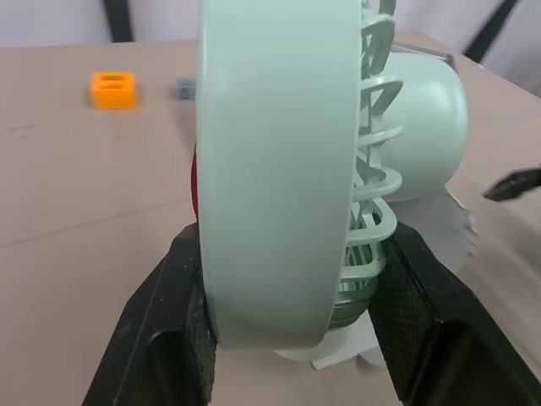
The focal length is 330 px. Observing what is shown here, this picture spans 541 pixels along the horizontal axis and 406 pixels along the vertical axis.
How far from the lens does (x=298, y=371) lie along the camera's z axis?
242mm

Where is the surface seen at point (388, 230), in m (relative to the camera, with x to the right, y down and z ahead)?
(0.024, 0.006, 0.069)

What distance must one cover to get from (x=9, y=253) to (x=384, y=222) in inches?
12.85

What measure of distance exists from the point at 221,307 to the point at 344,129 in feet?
0.135

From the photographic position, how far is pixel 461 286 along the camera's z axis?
0.206 ft

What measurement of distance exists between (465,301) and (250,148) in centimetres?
4.8

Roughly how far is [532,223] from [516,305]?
0.138 m

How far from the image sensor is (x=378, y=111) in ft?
0.232

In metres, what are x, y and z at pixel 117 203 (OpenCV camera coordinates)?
(-0.156, 0.002, 0.333)

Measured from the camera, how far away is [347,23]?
0.189 feet

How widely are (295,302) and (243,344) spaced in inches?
0.74

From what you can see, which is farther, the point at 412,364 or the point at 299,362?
the point at 299,362

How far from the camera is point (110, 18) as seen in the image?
63.9 centimetres

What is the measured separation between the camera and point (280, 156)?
0.189ft

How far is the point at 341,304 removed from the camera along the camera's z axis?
0.072 meters

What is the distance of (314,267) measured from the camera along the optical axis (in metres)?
0.062

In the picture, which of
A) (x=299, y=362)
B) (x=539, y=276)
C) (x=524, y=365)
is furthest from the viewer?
(x=539, y=276)

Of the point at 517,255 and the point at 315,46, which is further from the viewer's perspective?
the point at 517,255

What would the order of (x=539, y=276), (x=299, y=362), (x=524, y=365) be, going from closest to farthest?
(x=524, y=365) < (x=299, y=362) < (x=539, y=276)

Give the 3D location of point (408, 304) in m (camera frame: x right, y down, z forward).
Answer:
(0.027, 0.020, 0.064)

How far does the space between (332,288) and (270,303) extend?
12 millimetres

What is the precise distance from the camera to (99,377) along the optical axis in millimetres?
54

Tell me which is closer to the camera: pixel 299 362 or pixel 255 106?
pixel 255 106
